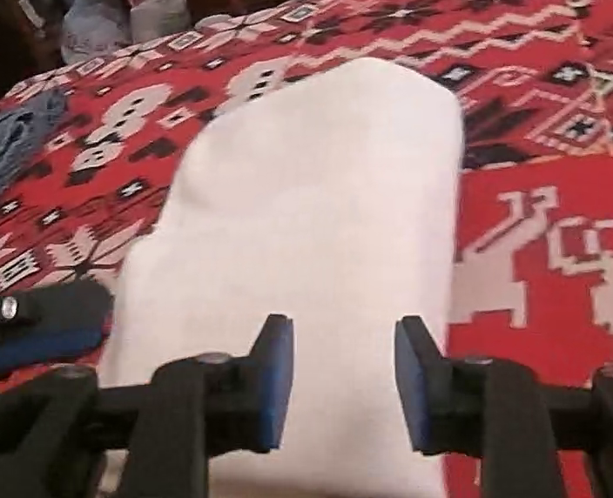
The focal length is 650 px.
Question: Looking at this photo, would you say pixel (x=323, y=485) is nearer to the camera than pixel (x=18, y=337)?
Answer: yes

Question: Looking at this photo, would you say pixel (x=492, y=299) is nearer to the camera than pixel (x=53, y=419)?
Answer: no

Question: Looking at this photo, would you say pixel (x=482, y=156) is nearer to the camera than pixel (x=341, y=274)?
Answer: no

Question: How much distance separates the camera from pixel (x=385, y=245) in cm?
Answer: 22.9

